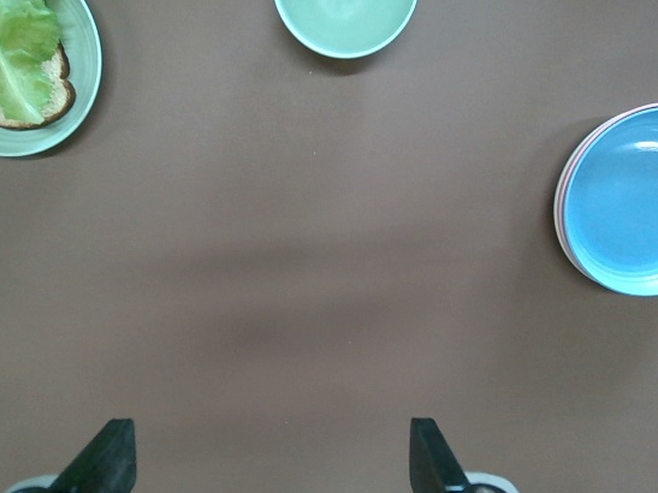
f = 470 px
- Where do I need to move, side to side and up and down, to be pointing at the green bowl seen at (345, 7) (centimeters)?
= 5.2 to the right / 27.9 up
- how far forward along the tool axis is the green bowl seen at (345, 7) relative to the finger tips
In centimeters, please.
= 32.1
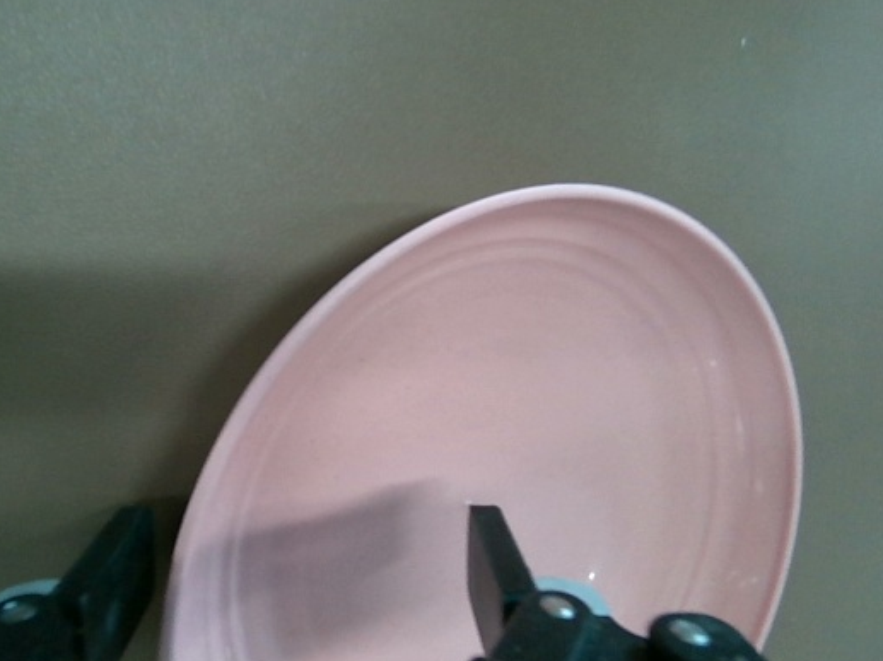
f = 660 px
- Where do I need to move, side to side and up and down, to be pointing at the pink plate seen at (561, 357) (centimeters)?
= 7.1 to the right / 3.7 up
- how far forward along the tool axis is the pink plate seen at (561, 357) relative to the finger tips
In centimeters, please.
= 3.2
